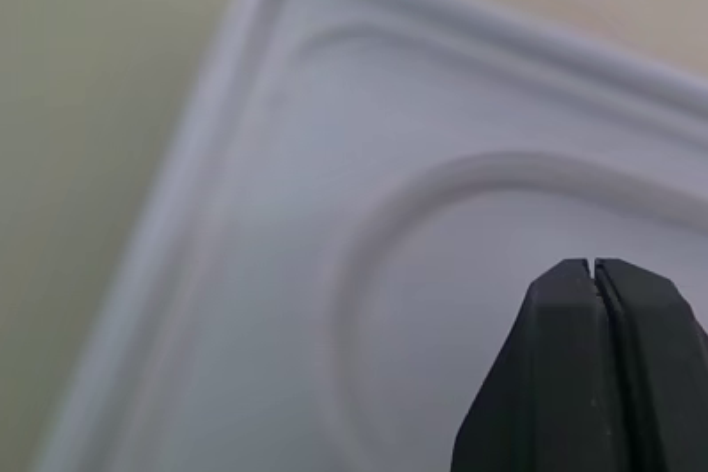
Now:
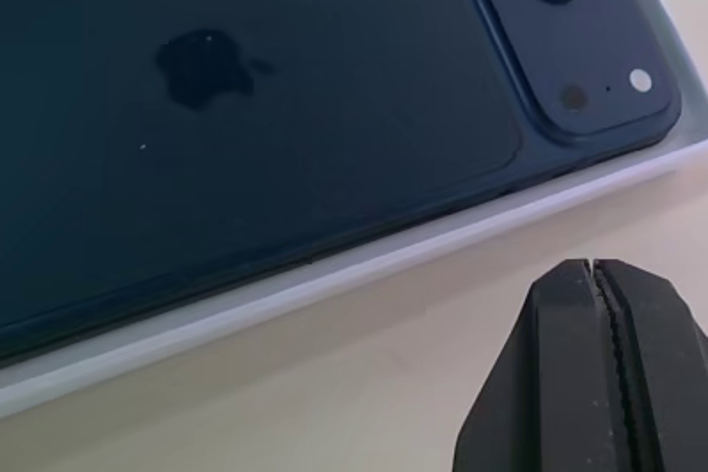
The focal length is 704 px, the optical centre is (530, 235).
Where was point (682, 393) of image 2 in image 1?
on the gripper
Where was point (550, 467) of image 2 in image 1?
on the gripper
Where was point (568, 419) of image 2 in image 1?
on the gripper
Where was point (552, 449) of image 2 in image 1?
on the gripper
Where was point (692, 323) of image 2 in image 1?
on the gripper
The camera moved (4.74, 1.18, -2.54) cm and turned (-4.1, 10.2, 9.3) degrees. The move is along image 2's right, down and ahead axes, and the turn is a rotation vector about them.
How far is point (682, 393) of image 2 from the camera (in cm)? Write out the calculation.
Same point in image 1: it moves with the camera, so can't triangulate
Depth ≈ 6.8 cm
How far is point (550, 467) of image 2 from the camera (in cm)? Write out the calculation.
Same point in image 1: it moves with the camera, so can't triangulate
Depth ≈ 6.0 cm
